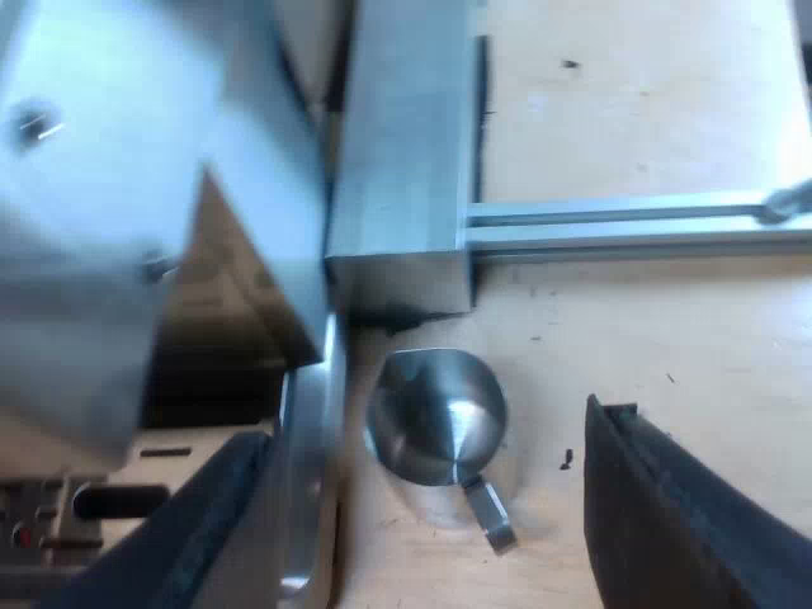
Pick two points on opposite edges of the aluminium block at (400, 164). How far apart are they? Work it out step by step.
True size: about 8.3 cm
Edges: (337, 163), (473, 166)
Size in pixels = sqrt((473 - 337)^2 + (166 - 163)^2) = 136 px
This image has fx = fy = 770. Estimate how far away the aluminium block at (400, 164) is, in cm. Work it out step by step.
Depth = focal length * true size / size in pixels = 770 * 8.3 / 136 = 47.0 cm
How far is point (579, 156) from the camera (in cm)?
54.5
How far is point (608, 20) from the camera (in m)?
0.60
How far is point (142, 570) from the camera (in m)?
0.08
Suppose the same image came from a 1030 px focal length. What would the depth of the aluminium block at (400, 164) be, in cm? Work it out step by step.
Depth = focal length * true size / size in pixels = 1030 * 8.3 / 136 = 62.9 cm
